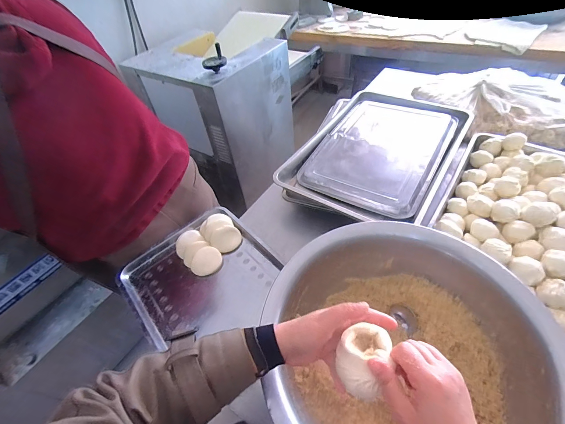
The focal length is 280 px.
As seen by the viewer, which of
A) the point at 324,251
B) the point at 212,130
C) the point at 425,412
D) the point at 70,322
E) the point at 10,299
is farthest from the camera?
the point at 212,130

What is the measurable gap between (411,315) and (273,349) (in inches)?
13.15

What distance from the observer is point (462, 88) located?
39.90 inches

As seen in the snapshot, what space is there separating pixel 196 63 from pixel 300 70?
71.9cm

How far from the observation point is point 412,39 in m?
1.695

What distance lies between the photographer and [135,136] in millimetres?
662

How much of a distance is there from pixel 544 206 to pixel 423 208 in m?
0.251

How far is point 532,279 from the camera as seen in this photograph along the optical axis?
0.556 metres

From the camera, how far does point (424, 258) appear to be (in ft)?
1.844

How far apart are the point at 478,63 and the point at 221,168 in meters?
1.531

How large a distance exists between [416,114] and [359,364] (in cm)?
87.8

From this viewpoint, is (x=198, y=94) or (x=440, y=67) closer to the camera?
(x=198, y=94)

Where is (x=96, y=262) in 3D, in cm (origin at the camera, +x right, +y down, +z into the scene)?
(-52.3, 14.2, 79.6)

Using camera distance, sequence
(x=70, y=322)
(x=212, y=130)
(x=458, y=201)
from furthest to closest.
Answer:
(x=212, y=130), (x=70, y=322), (x=458, y=201)

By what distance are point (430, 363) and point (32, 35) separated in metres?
0.755

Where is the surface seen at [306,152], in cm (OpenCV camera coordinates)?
(7.7, -18.5, 88.5)

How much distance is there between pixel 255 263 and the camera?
0.725 m

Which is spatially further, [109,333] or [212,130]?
[212,130]

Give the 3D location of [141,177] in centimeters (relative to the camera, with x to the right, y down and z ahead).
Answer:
(-34.3, -8.4, 68.9)

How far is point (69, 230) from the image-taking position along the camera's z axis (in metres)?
0.618

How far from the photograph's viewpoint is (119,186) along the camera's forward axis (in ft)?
2.106

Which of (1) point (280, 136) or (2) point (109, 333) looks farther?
(1) point (280, 136)

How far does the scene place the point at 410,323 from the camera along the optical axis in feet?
1.812
